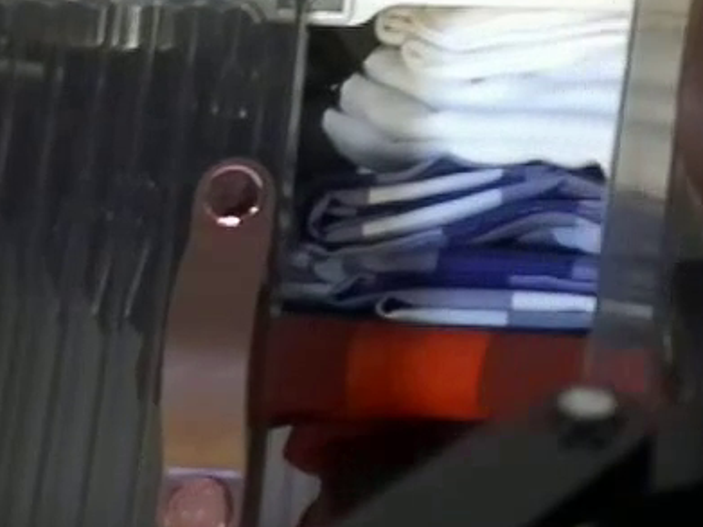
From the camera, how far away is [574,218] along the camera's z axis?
37.5cm

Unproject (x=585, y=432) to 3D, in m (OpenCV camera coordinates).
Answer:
(0.021, 0.015, 0.116)

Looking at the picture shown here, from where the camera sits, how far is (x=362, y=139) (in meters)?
0.387

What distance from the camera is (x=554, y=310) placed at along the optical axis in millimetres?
373

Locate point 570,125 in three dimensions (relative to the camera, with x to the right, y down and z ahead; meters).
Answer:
(0.063, -0.040, 0.375)

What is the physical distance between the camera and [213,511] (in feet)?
1.010

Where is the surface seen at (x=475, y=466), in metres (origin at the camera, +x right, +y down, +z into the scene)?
(0.011, 0.017, 0.113)

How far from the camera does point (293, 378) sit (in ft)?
1.207

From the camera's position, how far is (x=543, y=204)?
0.375 metres

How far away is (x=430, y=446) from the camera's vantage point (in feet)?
1.219

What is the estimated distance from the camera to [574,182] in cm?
37.5

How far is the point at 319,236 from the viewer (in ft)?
1.279
